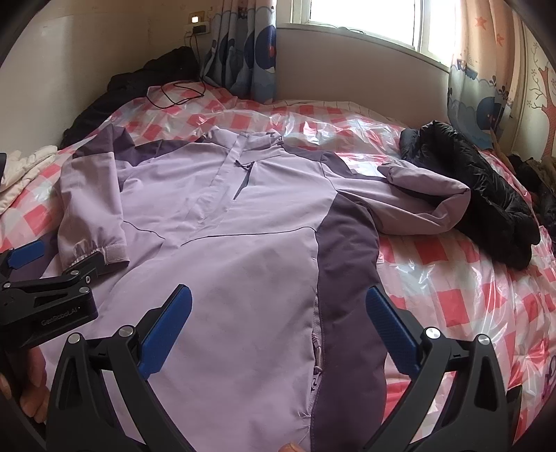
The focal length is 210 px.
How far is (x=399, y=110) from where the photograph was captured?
32.12 inches

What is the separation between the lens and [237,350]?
16.5 cm

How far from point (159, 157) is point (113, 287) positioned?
378 mm

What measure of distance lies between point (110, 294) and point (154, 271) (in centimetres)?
6.5

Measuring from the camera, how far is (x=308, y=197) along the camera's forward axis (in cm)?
32.9

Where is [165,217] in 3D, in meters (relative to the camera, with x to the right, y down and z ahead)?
(-0.175, -0.015, 0.306)

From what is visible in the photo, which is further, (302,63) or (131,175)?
(302,63)

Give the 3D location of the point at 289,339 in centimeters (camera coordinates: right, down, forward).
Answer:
(1.2, 10.2, 17.5)

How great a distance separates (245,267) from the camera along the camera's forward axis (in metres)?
0.201

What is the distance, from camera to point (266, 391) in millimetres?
139

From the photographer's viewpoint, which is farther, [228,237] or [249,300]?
[228,237]

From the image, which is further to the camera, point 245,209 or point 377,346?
point 245,209

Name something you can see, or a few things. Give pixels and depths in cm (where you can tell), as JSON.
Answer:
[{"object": "black puffer jacket", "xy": [480, 195]}, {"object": "pink checked cover", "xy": [452, 299], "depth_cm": 20.9}]

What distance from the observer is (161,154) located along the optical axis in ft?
1.528

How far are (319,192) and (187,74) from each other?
2.790 ft

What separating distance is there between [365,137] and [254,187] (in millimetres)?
431

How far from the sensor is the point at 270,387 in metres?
0.142

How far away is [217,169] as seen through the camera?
1.431 ft
